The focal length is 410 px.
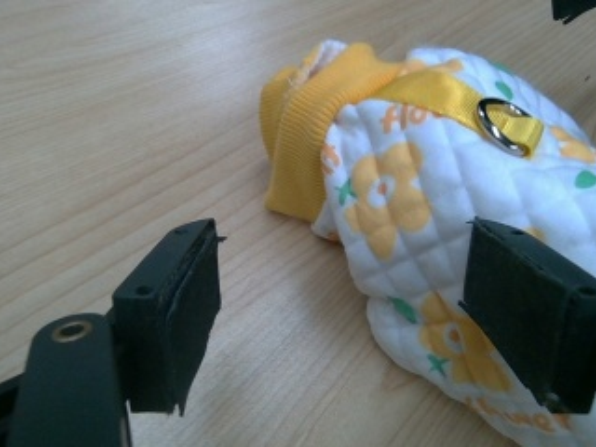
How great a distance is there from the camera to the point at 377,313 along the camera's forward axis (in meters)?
0.140

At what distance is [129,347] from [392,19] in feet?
0.893

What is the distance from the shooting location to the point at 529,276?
0.072 m

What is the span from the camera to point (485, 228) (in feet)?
0.277

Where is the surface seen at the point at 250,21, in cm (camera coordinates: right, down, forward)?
(-3.0, -12.6, 25.2)

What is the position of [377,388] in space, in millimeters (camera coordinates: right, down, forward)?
(28, 59, 144)

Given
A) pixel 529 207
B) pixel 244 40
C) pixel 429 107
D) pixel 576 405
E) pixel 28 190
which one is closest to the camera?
pixel 576 405

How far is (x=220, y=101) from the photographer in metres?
0.212

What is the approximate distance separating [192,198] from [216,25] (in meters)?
0.128

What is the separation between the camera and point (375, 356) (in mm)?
150

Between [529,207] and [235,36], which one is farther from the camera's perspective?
[235,36]

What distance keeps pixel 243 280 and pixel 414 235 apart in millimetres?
75

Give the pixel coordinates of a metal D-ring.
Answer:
(500,127)

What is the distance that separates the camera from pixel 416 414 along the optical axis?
0.462 ft

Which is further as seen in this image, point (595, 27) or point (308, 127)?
point (595, 27)

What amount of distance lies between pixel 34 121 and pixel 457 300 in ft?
0.658

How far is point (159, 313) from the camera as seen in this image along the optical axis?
67 mm

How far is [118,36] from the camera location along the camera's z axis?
0.231 m
